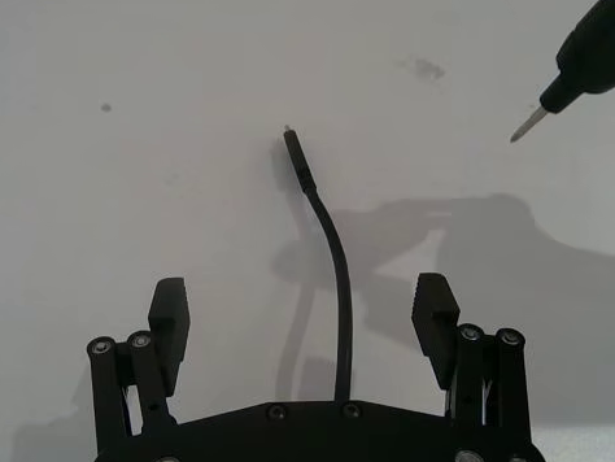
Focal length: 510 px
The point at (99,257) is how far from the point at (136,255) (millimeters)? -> Best guess: 19 mm.
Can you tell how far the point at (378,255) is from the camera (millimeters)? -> 254 mm from the camera.
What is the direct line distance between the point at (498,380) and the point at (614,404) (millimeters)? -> Best guess: 119 mm.
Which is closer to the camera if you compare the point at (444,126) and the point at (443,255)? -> The point at (443,255) is in front.
